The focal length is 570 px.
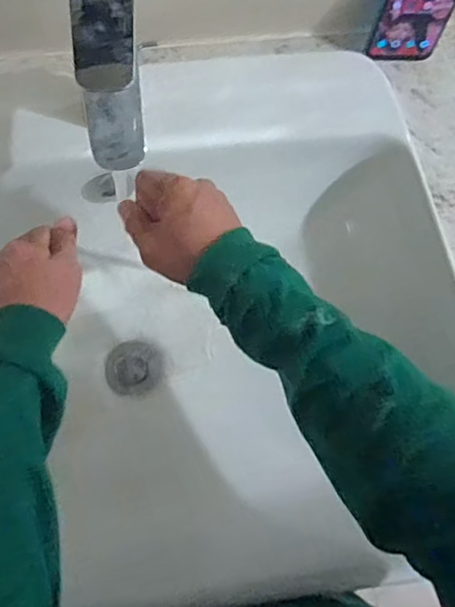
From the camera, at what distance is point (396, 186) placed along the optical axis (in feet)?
1.817

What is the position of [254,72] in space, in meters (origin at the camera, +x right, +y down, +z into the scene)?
(0.028, -0.235, 0.555)

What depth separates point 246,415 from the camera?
582mm

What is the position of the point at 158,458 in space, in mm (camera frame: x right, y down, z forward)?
(-68, 138, 570)

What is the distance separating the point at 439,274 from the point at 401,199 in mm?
75

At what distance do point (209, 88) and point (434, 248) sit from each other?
10.04 inches

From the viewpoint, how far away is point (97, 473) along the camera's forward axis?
1.814 ft

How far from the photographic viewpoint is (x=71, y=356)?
579 millimetres

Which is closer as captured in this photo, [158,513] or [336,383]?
[336,383]

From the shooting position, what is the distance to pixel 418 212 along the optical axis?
0.547m

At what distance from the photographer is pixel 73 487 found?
0.540 meters

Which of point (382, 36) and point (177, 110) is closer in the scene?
point (177, 110)

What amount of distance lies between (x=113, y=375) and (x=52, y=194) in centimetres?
19.0

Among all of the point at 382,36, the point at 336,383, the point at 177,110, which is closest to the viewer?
the point at 336,383

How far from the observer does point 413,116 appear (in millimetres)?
613

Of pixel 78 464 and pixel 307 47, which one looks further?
pixel 307 47

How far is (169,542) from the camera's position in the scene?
0.540 meters

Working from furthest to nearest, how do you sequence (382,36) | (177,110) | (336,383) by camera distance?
(382,36)
(177,110)
(336,383)

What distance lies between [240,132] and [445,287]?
0.233m

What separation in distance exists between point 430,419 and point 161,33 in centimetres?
45.7

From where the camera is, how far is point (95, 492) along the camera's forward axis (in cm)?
54.4

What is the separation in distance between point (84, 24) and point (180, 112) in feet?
0.558

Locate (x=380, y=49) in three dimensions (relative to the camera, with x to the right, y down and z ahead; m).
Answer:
(0.164, -0.275, 0.604)
